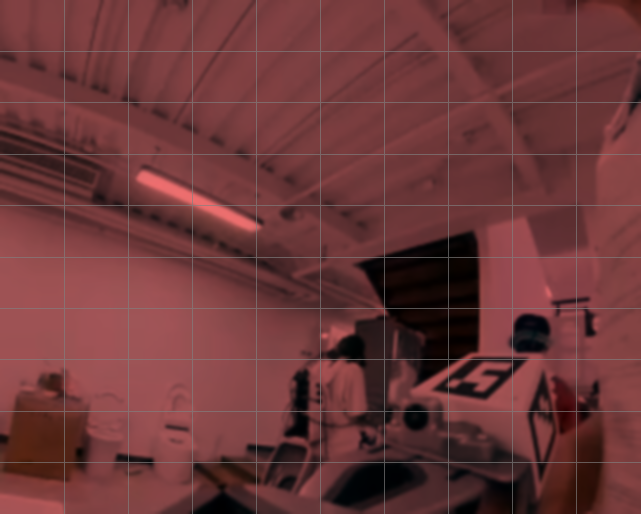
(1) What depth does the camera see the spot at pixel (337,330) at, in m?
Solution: 5.28m
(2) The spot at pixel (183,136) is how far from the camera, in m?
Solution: 2.36m
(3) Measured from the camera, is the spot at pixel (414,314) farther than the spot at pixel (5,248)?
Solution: Yes
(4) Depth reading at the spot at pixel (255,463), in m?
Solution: 3.35m
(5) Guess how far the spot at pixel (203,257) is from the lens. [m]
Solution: 3.61m
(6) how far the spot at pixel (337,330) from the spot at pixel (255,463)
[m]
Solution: 2.51m
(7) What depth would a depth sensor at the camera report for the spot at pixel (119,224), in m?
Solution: 2.98m
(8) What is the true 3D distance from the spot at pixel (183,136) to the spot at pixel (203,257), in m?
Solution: 1.61m
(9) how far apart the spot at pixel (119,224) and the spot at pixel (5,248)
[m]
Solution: 1.25m
